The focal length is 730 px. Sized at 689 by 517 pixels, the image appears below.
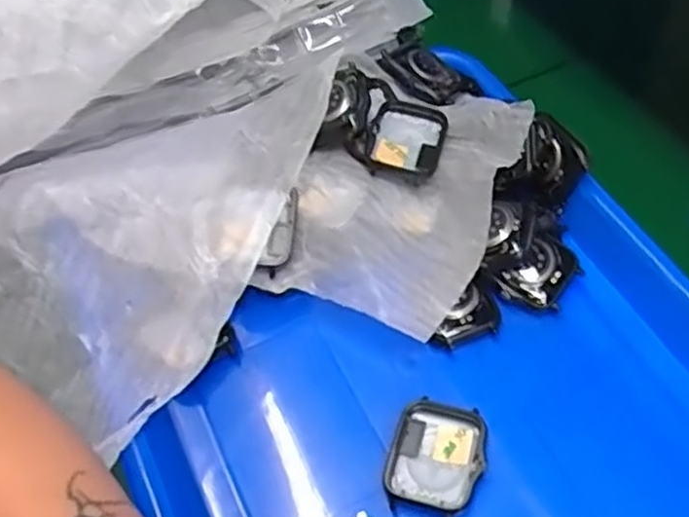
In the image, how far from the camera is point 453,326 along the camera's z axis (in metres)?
0.34

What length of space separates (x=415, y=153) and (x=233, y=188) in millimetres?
94

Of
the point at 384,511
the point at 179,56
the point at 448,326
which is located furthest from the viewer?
the point at 179,56

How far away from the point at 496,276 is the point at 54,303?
0.652 feet

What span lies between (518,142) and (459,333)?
9.7cm

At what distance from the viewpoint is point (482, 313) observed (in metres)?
0.34

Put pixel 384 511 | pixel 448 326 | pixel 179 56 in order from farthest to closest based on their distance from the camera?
pixel 179 56 > pixel 448 326 > pixel 384 511

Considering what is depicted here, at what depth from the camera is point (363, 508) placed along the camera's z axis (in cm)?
30.9

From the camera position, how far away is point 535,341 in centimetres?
34.2

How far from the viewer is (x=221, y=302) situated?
32.4 centimetres

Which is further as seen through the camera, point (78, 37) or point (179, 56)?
point (179, 56)

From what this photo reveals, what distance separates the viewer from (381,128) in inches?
15.14

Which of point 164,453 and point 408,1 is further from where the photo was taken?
point 408,1

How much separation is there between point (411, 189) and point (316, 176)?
0.159 feet

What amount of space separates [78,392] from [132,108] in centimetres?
15.0

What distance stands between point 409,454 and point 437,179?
13.5 cm

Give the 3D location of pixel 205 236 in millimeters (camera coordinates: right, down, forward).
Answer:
(-61, -10, 337)

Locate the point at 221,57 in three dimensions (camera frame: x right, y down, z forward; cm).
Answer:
(-6.4, -10.6, 39.4)

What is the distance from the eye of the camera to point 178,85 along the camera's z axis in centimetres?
39.4

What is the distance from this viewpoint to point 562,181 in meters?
0.36

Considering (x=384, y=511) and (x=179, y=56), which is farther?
(x=179, y=56)

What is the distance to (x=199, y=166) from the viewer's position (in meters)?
0.36

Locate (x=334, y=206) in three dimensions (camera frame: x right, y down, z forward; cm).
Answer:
(-0.4, -2.5, 35.8)
